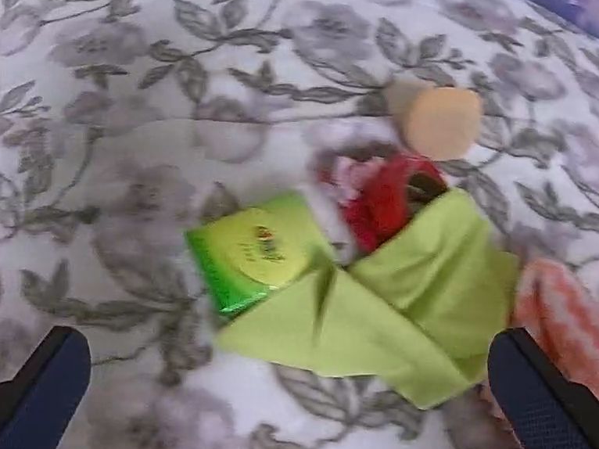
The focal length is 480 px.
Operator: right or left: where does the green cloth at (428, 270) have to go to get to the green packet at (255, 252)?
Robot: left
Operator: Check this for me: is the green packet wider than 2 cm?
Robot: yes
